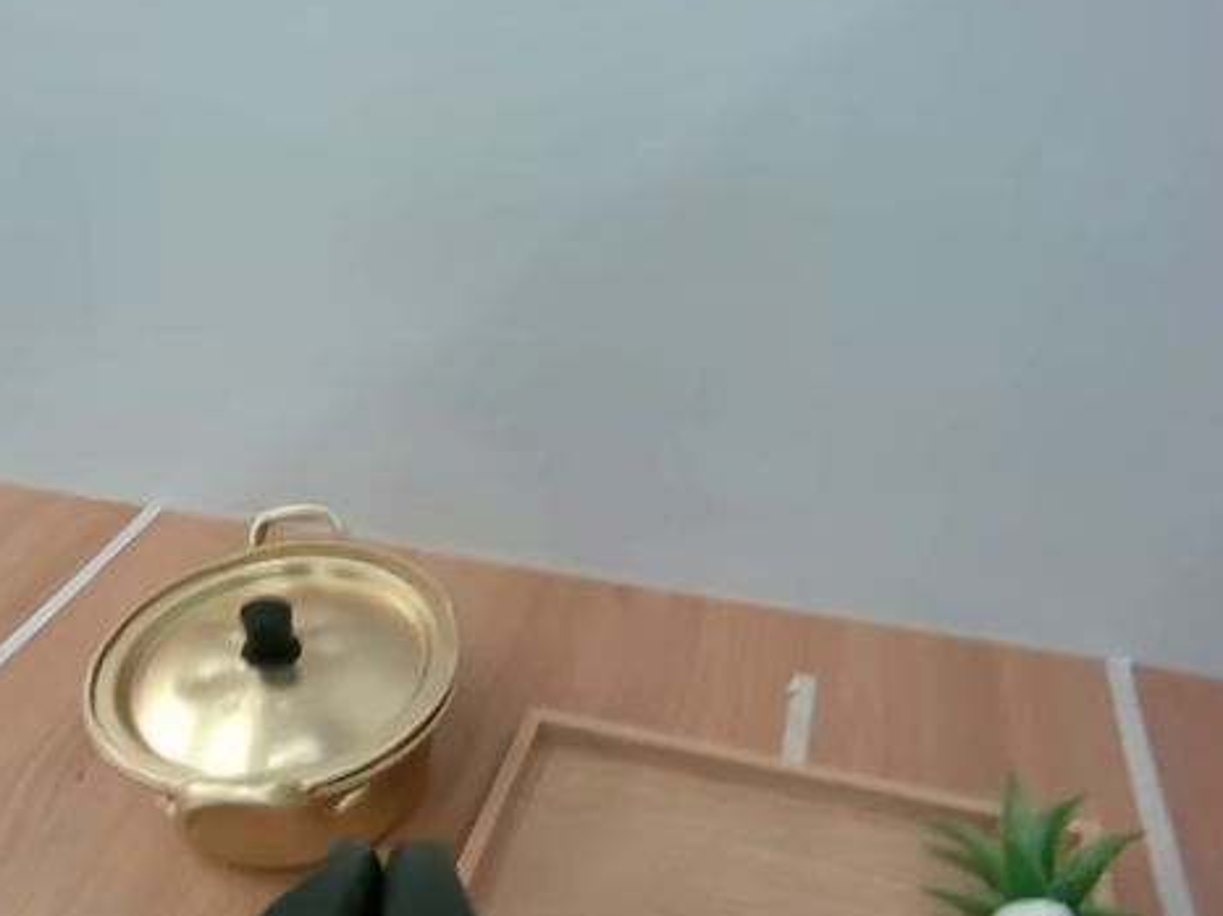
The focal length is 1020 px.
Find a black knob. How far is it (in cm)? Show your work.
Pixel: (271, 644)
Endpoints: (268, 596), (272, 667)
Apparent size = sqrt((272 - 268)^2 + (667 - 596)^2) = 71 px
Actual size ≈ 3.2 cm
Distance from the camera = focal length * actual size / apparent size = 1020 * 3.2 / 71 = 46.0 cm
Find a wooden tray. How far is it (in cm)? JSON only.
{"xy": [715, 912], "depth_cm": 42.8}
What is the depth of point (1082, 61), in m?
0.40
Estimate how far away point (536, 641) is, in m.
0.59
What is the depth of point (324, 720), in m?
0.43
